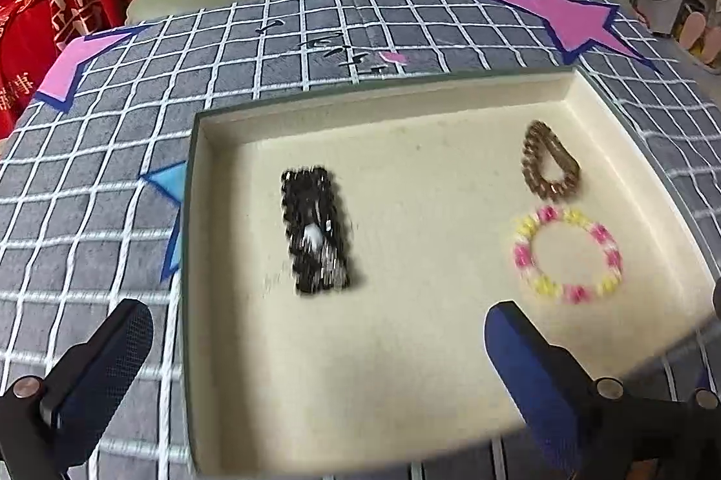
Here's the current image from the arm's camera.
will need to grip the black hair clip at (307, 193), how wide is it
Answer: ~2.9 centimeters
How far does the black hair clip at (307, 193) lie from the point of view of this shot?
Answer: ~22.3 centimeters
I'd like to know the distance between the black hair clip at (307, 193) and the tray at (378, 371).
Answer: ~10.4 centimeters
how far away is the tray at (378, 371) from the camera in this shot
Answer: ~16.8 centimeters
